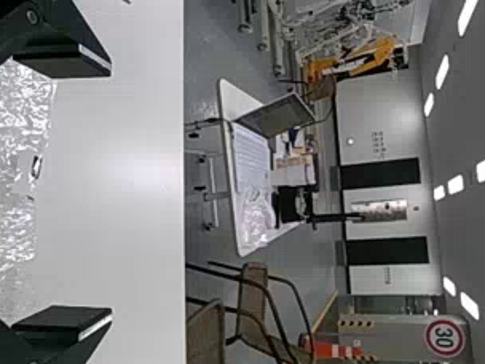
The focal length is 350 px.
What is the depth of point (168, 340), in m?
0.566
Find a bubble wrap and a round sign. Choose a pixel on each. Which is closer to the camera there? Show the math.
Bubble wrap: pixel (18, 94), depth ≈ 34.2 cm
Round sign: pixel (445, 339), depth ≈ 417.5 cm
Compare the depths: 34.2 < 417.5
Closer to the camera: bubble wrap
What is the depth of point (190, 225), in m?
2.228
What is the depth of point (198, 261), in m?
2.283
